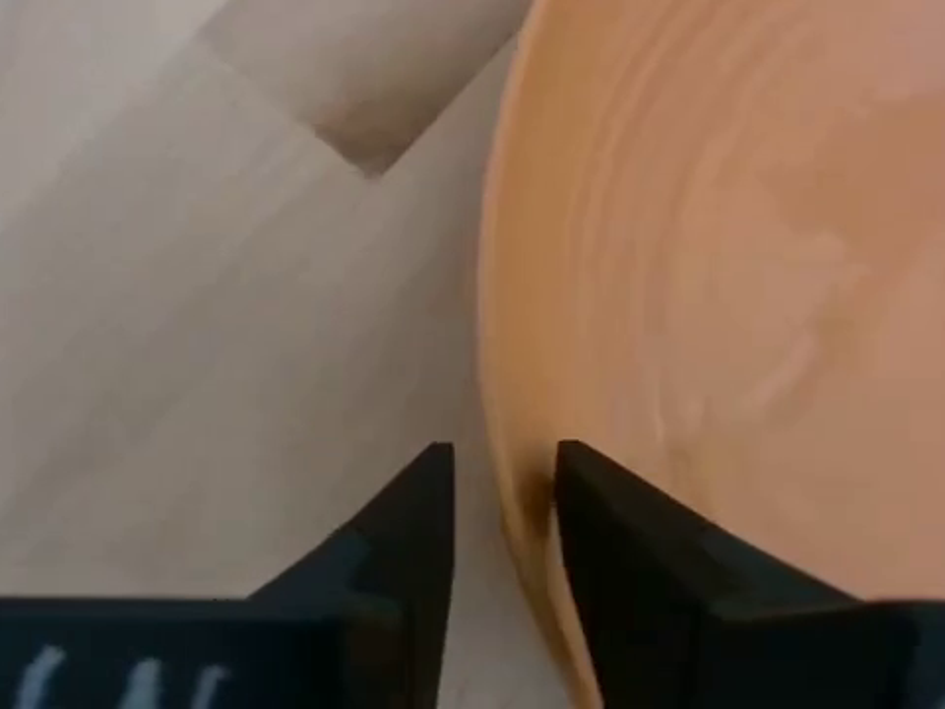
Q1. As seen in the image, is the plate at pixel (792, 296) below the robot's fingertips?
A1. No.

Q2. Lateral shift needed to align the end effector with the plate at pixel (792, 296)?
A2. 0.055 m right.

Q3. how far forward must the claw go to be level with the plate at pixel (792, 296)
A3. 0.019 m.

